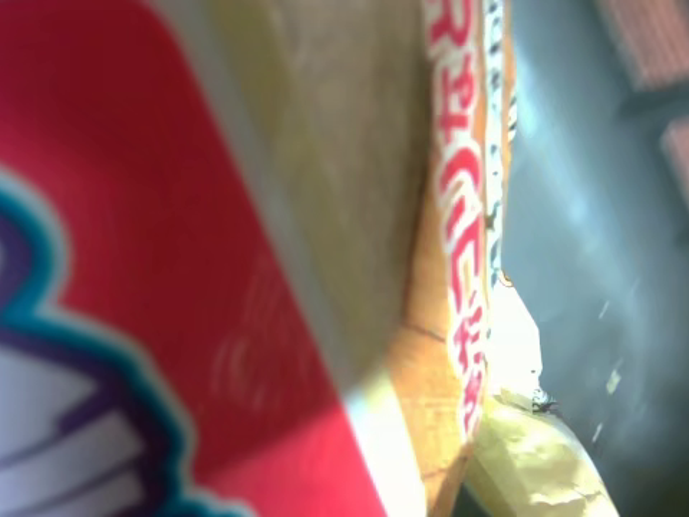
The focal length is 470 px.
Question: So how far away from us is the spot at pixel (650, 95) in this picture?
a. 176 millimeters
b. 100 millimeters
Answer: b

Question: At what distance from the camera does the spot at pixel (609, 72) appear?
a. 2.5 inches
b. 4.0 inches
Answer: b

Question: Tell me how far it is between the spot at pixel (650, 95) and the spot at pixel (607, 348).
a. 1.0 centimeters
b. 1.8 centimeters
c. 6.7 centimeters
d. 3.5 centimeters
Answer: c

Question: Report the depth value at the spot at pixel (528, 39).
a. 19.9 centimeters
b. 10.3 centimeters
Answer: b

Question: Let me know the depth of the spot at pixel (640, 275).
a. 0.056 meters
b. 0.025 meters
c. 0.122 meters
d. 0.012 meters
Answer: c

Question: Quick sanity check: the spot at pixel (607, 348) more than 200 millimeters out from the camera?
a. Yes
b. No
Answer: b

